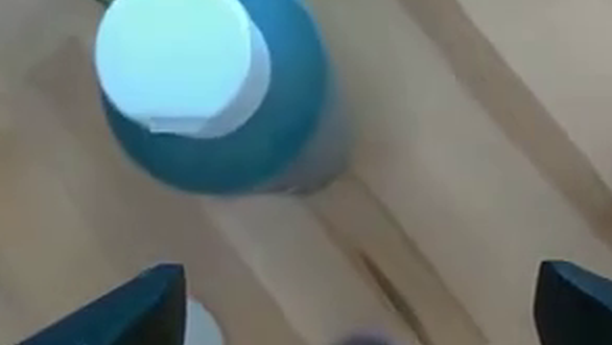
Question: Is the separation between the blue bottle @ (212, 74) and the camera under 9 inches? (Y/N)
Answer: Y

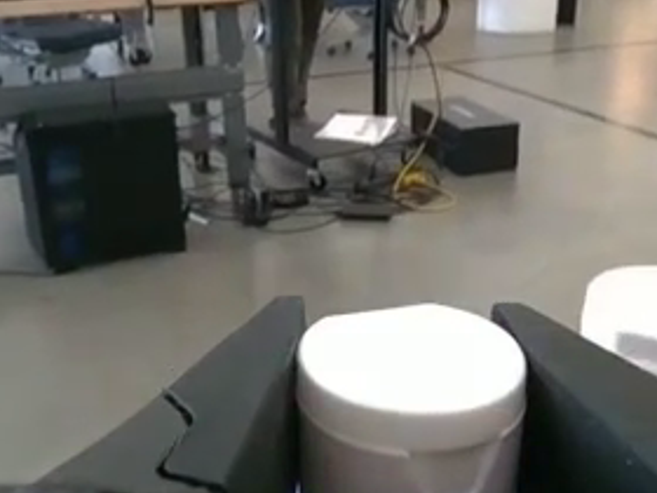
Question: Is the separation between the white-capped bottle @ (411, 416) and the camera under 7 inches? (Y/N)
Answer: Y

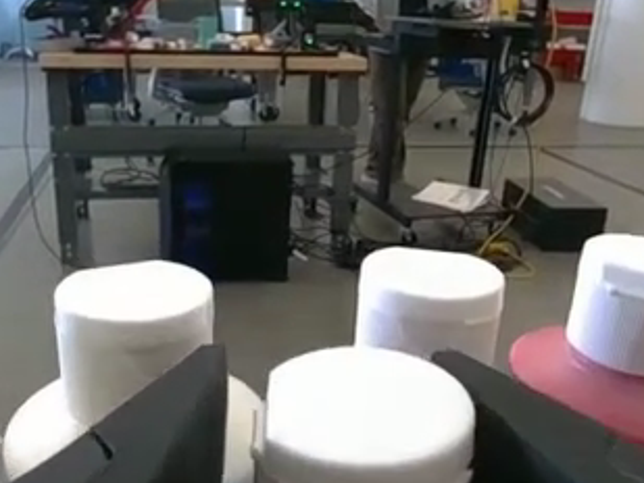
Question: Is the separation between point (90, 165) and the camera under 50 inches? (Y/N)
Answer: N

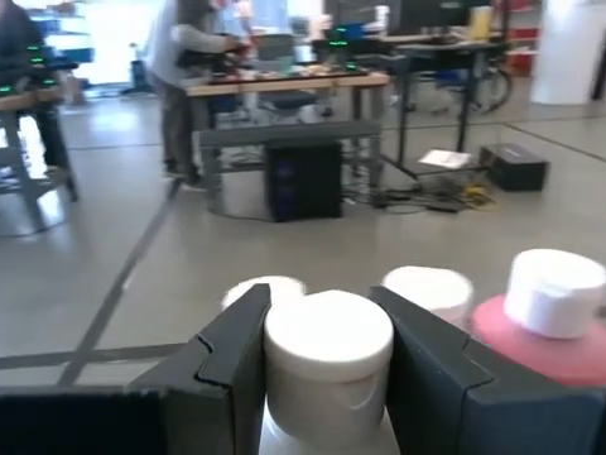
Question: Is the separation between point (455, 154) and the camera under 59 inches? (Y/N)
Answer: N

